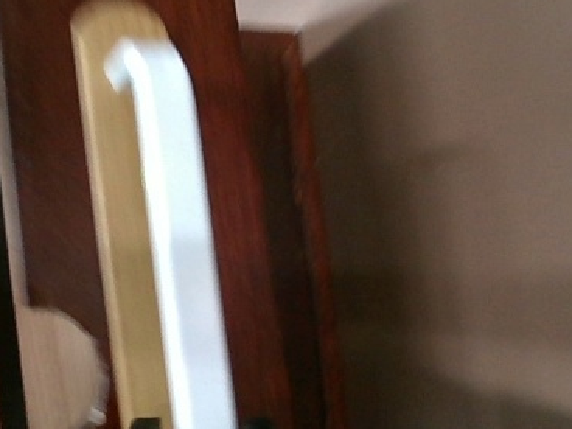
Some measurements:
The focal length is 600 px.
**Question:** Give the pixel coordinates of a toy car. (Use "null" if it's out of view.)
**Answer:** null

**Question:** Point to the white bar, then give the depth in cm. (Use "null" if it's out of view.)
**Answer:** <187, 297>, 13.7 centimetres

